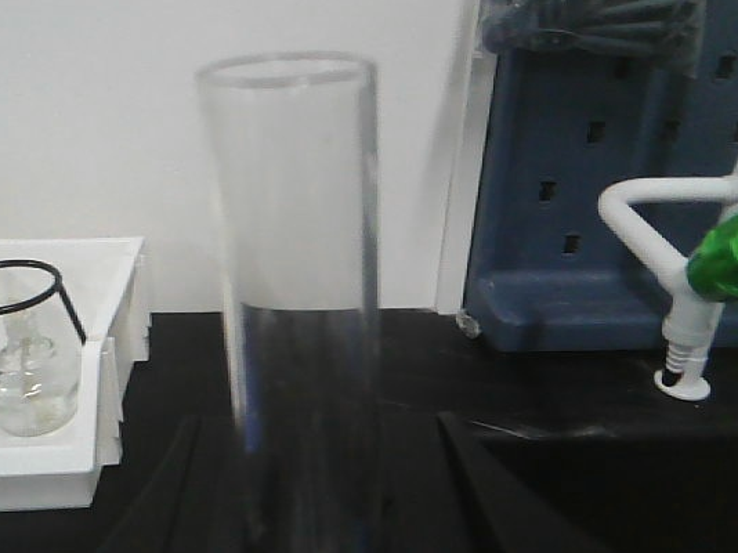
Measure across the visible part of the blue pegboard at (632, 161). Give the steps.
Physical size ≈ 21.8 cm
Edge pixels: (488, 141), (720, 174)
Apparent size = √((720 - 488)² + (174 - 141)²) = 234 px
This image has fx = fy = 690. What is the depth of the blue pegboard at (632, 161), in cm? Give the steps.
Distance from the camera = focal length · physical size / apparent size = 690 · 21.8 / 234 = 64.3 cm
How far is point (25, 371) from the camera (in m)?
0.507
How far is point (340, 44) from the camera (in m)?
0.596
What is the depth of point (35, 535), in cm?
45.4
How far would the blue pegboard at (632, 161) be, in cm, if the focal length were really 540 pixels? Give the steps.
Distance from the camera = focal length · physical size / apparent size = 540 · 21.8 / 234 = 50.3 cm
